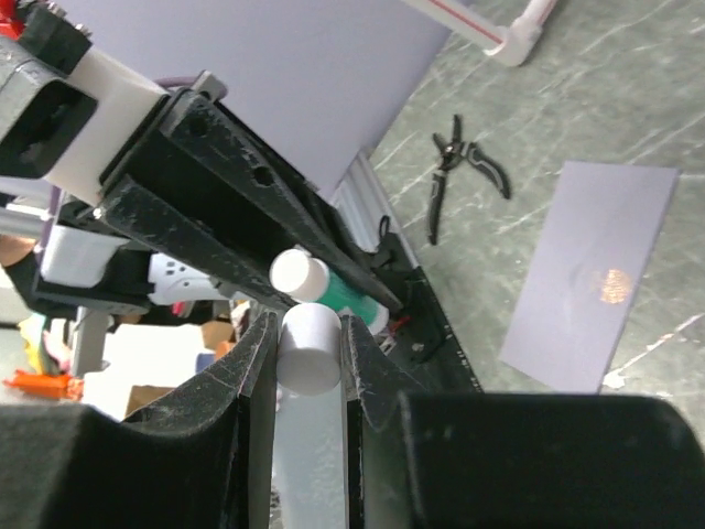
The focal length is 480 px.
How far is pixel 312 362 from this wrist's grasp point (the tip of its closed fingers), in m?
0.017

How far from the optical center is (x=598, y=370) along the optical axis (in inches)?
16.98

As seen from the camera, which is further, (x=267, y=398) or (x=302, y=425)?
(x=302, y=425)

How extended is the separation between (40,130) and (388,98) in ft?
2.153

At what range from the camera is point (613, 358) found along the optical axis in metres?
0.425

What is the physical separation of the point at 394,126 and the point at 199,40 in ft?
1.036

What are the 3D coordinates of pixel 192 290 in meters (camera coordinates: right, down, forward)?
(-0.186, 0.030, 0.546)

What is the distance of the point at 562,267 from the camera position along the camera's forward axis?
0.480 m

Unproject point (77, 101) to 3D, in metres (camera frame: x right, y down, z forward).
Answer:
(-0.106, -0.063, 0.179)

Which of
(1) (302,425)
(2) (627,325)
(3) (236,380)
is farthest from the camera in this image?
(1) (302,425)

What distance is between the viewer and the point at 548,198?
51.0 cm

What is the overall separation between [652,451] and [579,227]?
1.597 feet

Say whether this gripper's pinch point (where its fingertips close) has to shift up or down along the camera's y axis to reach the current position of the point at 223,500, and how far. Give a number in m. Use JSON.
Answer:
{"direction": "down", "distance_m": 0.018}

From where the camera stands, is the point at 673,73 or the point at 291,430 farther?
the point at 291,430

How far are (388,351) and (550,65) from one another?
40.6 cm

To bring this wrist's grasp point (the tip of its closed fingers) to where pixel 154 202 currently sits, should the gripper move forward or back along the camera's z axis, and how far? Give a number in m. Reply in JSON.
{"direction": "forward", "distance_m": 0.043}

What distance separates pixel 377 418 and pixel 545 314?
0.461 metres

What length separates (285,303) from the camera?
0.210 m

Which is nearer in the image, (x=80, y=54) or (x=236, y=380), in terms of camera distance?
(x=236, y=380)

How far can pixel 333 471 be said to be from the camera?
733 mm

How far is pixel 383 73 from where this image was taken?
2.398ft

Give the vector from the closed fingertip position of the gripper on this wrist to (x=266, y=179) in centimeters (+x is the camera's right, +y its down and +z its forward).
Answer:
(-2.6, -5.5, 5.6)

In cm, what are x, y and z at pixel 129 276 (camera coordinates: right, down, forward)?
(-25.3, 1.3, 53.0)

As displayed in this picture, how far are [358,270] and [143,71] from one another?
571 millimetres

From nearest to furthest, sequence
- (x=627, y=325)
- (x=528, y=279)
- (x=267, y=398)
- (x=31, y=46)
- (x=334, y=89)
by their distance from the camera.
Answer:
(x=267, y=398)
(x=31, y=46)
(x=627, y=325)
(x=528, y=279)
(x=334, y=89)

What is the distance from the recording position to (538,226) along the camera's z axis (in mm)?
512

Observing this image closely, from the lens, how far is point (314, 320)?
0.466ft
